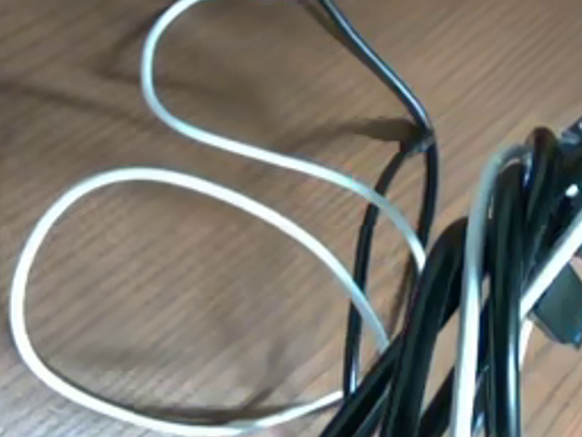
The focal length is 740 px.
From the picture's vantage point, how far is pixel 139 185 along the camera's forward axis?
0.846 ft

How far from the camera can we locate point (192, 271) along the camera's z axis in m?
0.262

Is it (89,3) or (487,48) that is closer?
(89,3)

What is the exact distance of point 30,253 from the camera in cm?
23.9

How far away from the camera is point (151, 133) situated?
26.2 centimetres

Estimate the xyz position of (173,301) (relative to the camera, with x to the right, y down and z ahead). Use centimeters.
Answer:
(-3.8, 2.8, 25.8)

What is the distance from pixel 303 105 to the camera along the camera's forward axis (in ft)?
0.957

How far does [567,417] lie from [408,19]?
20.3cm

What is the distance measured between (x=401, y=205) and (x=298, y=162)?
5.2 centimetres

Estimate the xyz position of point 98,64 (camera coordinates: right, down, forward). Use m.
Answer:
(-0.060, -0.049, 0.257)

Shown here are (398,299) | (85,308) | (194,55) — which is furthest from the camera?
(398,299)

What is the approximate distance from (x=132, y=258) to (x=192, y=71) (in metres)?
0.069

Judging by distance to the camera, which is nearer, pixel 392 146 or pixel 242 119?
pixel 242 119

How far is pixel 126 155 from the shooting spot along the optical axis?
10.13 inches

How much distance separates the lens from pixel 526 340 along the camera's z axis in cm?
34.3

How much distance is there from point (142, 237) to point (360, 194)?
0.085 m

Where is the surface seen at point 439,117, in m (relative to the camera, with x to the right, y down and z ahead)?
(0.066, -0.045, 0.325)

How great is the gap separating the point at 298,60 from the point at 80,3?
0.258ft

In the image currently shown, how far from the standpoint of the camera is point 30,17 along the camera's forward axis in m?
0.249

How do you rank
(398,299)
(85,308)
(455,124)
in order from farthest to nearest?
(455,124) > (398,299) > (85,308)

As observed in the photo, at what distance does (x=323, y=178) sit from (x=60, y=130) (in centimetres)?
9.1

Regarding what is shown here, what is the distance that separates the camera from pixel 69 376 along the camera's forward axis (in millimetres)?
240

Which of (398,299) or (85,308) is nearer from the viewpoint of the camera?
(85,308)
